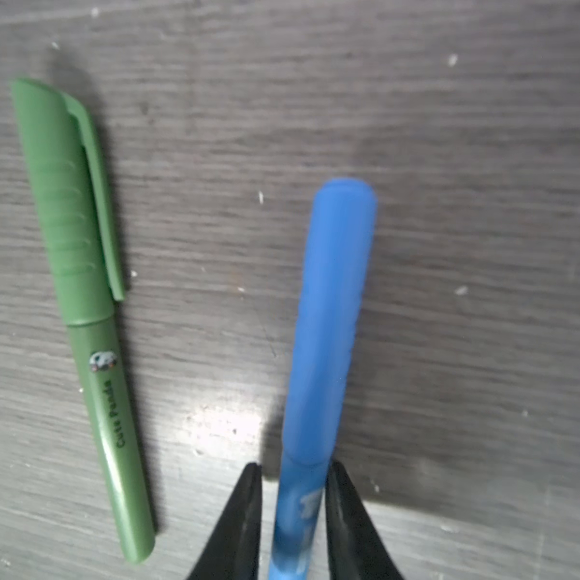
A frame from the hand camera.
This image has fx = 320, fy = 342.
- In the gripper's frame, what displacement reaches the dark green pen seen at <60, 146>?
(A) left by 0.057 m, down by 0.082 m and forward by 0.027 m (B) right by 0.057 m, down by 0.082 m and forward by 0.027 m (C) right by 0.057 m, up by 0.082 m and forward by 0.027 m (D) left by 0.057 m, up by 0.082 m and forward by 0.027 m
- (D)
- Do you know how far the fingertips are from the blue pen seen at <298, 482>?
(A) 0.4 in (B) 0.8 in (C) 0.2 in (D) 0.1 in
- (B)
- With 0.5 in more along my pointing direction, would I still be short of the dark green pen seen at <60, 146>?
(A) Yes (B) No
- (A)
